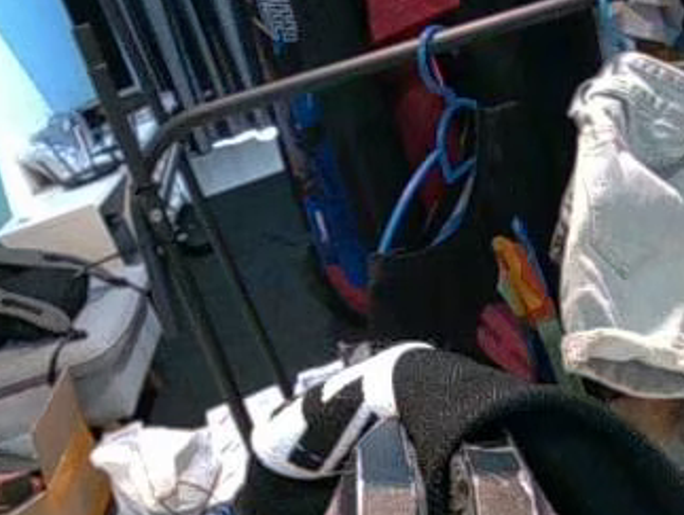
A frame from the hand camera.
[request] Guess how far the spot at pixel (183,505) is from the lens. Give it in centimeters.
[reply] 154.0
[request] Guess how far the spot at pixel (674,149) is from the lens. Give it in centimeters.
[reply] 77.0
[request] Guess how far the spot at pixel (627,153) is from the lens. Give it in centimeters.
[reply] 74.7
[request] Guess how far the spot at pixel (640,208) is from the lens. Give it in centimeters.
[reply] 74.1
